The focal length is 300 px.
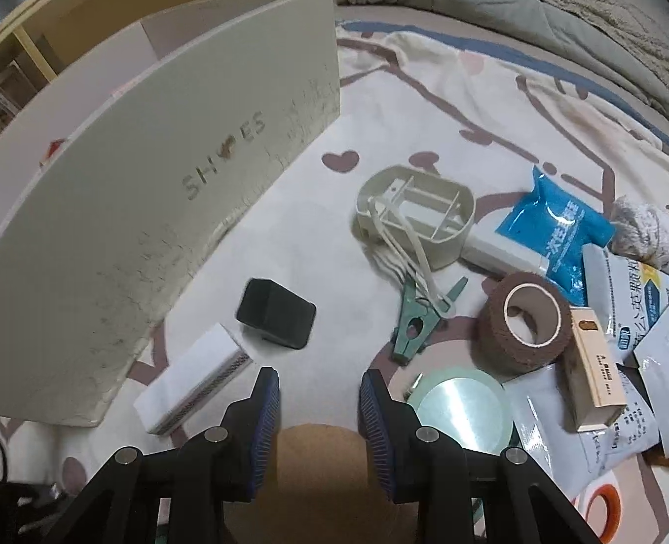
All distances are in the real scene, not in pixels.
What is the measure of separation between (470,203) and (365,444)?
0.395 feet

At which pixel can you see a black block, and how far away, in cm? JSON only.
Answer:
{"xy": [277, 313], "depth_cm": 12.6}

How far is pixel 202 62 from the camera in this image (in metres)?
0.09

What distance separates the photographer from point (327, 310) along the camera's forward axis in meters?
0.14

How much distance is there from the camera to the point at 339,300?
0.15 metres

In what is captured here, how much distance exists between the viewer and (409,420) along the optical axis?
0.08 meters

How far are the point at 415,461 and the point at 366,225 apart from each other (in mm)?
112

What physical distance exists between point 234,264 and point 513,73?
0.961 ft

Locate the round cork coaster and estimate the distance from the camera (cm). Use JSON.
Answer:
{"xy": [323, 488], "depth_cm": 9.2}

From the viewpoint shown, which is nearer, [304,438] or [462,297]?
[304,438]

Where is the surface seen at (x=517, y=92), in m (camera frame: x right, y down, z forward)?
(0.158, -0.159, 0.196)

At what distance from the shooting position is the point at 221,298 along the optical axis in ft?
0.51

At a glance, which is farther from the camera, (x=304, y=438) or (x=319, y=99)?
(x=319, y=99)

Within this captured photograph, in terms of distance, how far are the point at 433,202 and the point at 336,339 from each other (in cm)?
8.5

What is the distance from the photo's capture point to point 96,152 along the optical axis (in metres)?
0.07

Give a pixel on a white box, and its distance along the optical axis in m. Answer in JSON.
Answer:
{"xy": [193, 395], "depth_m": 0.114}

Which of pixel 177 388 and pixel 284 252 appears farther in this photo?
pixel 284 252

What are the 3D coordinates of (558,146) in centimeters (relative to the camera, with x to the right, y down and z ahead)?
(16.6, -9.7, 16.9)

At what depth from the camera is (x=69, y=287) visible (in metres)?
0.08

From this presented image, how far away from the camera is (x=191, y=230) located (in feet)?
0.46
